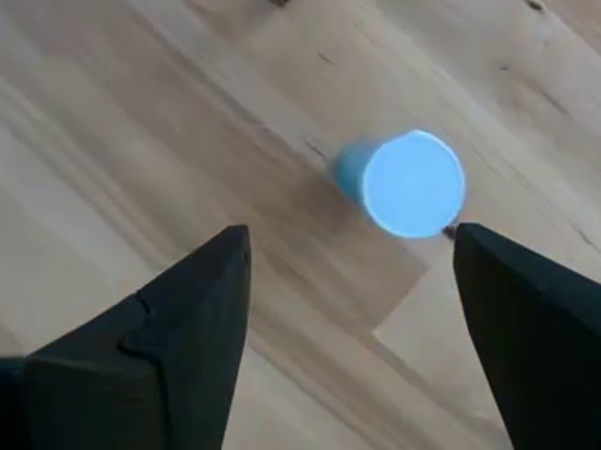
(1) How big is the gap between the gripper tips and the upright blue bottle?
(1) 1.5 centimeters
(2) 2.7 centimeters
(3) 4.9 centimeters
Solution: (2)
